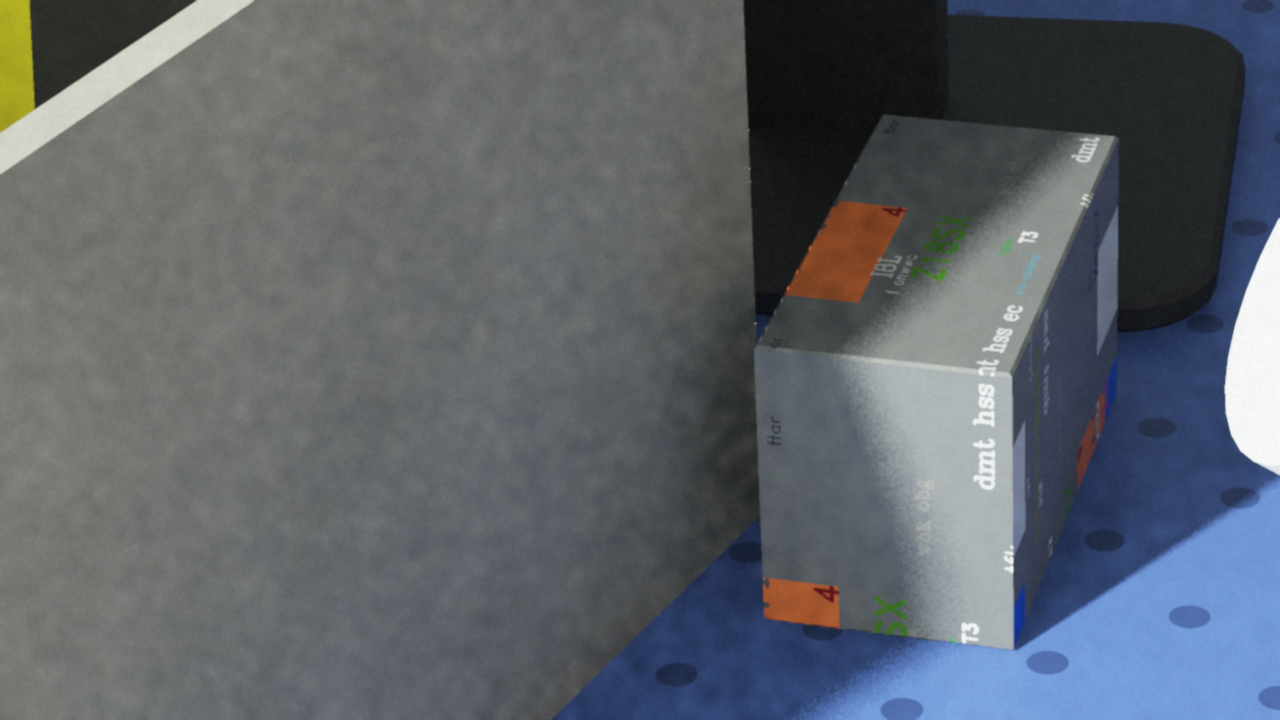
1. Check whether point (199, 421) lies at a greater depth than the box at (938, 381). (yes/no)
no
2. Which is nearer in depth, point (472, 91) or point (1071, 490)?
point (472, 91)
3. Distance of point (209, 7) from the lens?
842 millimeters
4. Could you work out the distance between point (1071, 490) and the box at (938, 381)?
94 millimeters
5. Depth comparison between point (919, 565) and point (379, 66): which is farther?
point (919, 565)
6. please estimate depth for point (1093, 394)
1096 millimeters
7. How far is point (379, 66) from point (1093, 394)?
274 millimeters
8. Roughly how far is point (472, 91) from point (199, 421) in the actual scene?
105 millimeters
